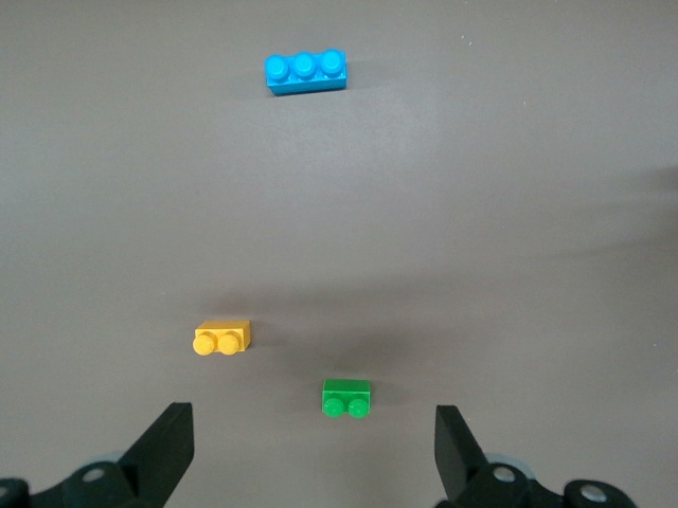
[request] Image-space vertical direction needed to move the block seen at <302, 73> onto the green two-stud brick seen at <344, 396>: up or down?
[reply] down
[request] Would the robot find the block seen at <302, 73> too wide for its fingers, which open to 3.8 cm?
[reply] Yes
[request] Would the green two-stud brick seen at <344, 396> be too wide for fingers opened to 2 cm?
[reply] Yes
